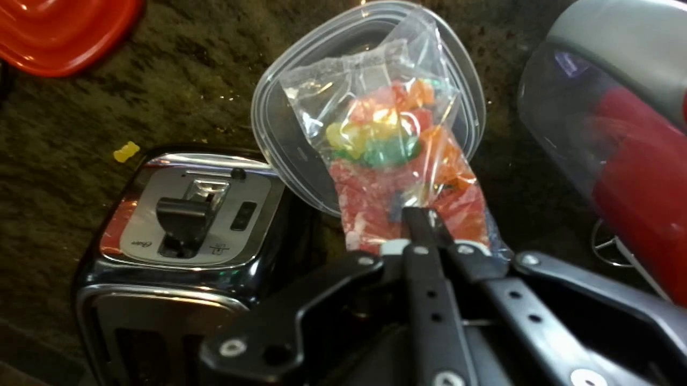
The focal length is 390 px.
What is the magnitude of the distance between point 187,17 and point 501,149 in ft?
1.061

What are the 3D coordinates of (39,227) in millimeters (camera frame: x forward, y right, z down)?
(471, -367, 39)

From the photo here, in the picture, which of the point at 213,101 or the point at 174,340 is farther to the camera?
the point at 213,101

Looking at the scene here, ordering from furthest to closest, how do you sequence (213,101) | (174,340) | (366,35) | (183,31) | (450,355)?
(213,101), (183,31), (174,340), (366,35), (450,355)

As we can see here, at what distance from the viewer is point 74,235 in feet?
1.568

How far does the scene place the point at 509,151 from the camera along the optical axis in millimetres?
409

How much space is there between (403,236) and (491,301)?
56mm

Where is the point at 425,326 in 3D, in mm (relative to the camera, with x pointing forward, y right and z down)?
(85, 17, 29)

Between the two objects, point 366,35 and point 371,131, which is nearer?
point 371,131

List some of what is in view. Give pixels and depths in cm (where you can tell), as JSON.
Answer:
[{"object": "toaster", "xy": [177, 276], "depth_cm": 27.5}, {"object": "red lid", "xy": [65, 32], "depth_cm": 33.8}, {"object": "bag", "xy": [386, 134], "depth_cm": 16.8}, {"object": "clear tub", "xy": [261, 113]}]

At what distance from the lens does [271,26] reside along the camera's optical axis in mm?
344

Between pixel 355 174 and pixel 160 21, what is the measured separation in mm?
278

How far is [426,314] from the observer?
0.295 ft

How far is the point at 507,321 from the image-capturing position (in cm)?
8.8

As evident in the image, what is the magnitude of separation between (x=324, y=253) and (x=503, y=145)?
0.240 m

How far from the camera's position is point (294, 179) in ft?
1.073

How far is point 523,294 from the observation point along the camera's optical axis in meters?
0.097

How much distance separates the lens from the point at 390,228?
0.164m
